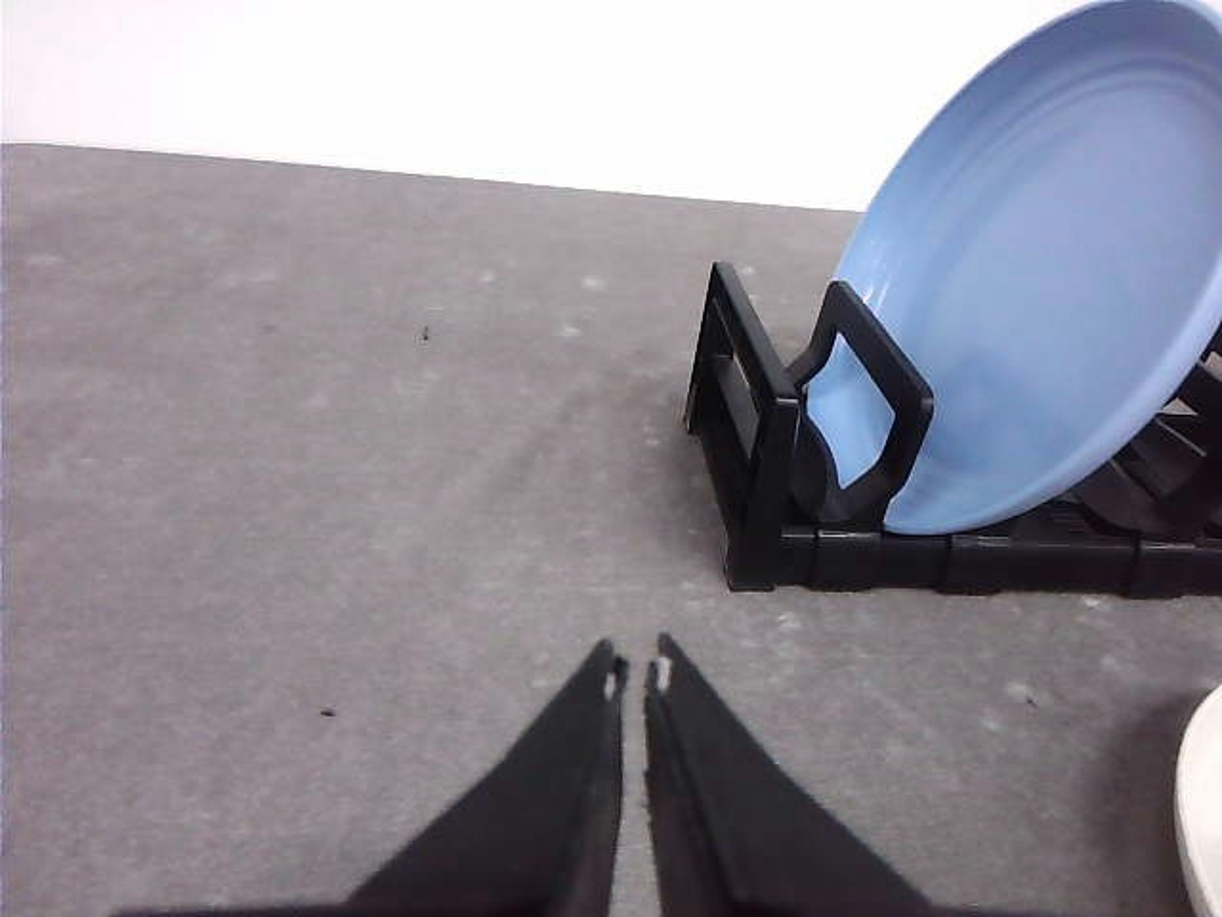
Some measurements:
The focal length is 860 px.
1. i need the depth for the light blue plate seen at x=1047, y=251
32.2 cm.
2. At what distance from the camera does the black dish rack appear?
33.2 cm.
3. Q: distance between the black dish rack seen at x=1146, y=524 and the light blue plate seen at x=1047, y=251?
11.1 cm.
